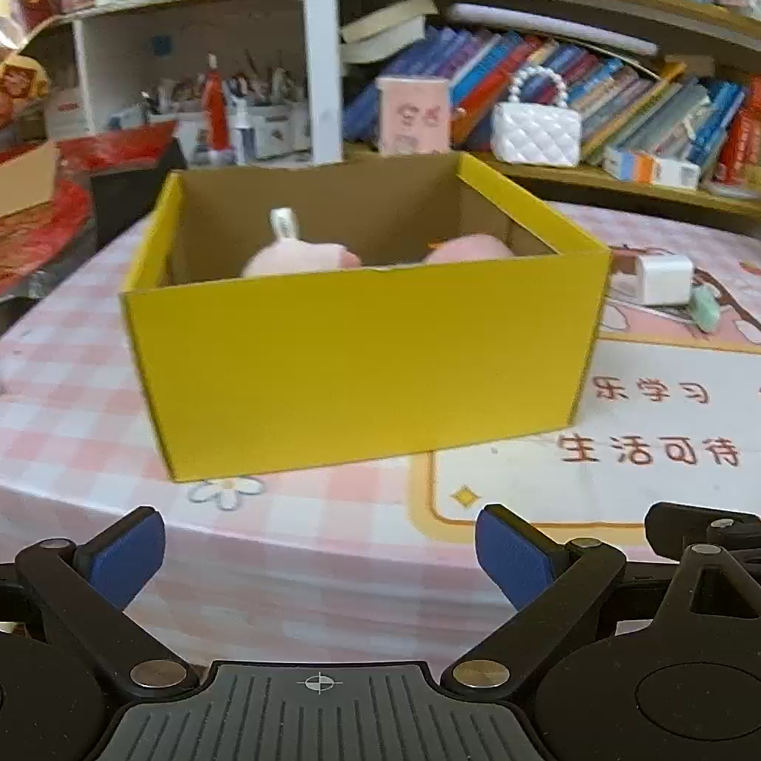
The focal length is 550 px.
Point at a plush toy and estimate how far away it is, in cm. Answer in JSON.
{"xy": [451, 245], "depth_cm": 34.7}
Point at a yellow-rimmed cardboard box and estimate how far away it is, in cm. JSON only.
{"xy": [402, 355], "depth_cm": 25.9}
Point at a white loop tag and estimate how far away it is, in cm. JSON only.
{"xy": [283, 225], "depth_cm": 31.6}
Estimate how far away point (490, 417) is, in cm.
29.4
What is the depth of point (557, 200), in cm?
72.3
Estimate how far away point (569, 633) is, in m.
0.067
